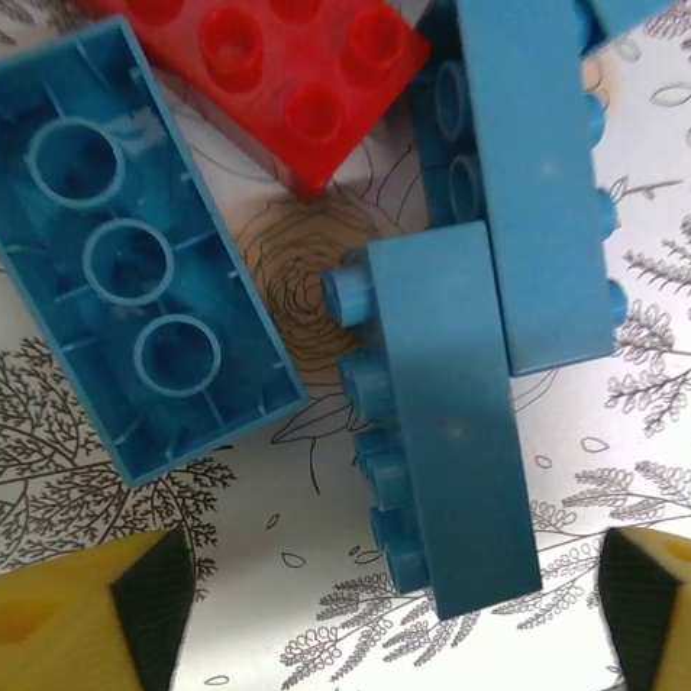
left/right distance from the fingertips to the blue brick @ (57, 138)
In mm, please. No need to be exact. Answer: Left by 50 mm
How far is the blue brick @ (57, 138) beyond where the jaws currently end, along the gripper axis in mm? No need to be exact. Answer: 19 mm
